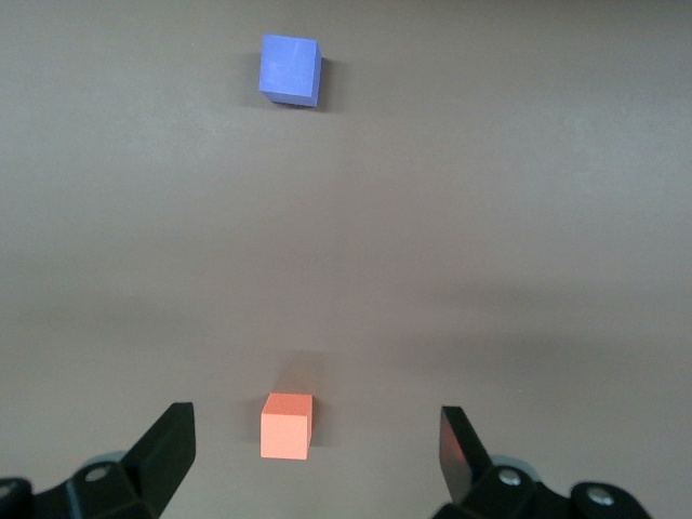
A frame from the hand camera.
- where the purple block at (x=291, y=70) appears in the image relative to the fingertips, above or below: above
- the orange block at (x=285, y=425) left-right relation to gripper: left
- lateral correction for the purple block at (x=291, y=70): left
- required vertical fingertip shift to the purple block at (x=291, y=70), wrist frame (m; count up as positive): 0.231
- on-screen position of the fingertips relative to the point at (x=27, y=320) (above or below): below
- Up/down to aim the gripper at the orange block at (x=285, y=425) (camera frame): down
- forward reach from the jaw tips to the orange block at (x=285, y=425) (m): 0.347
